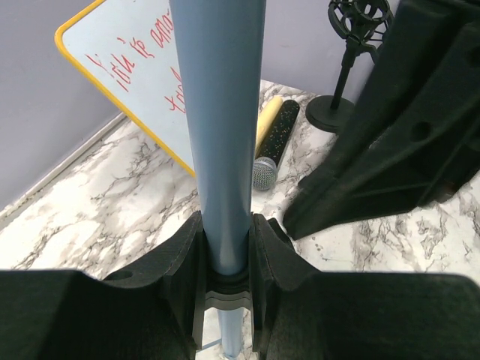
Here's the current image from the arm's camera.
<question>Tell me whether the whiteboard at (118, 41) sits left of the fingers.
a) Yes
b) No</question>
<answer>a)</answer>
<question>Determine how far the end effector tips are from the pole at (219, 33).
a) 220 mm
b) 104 mm</question>
<answer>b)</answer>
<question>Determine if the end effector, advanced 660 mm along its pointing direction, would still be short of the whiteboard.
a) Yes
b) No</question>
<answer>b)</answer>
